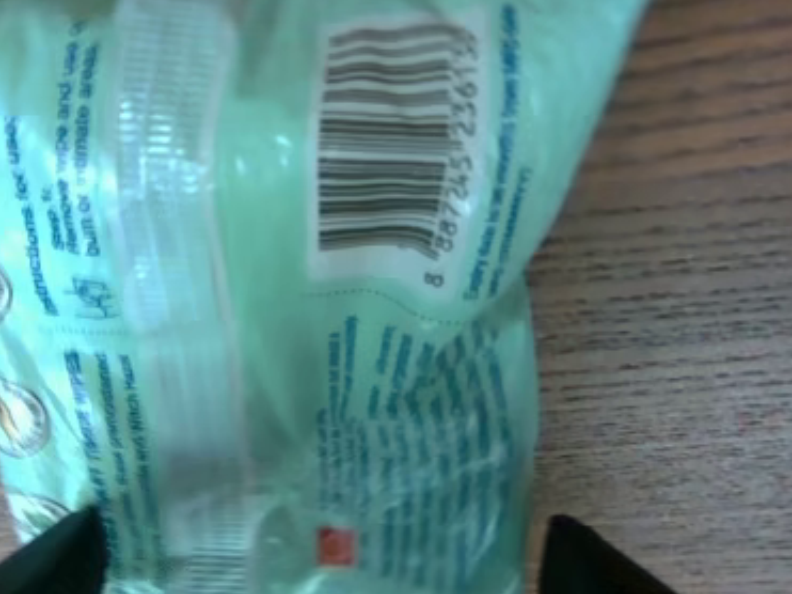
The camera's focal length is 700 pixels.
**Question:** Using the green packet as the anchor, say whether the barcode is right or left of it in the image.
**Answer:** Right

**Question:** Which vertical direction in the image takes the gripper away from the barcode, down or up?
**Answer:** Down

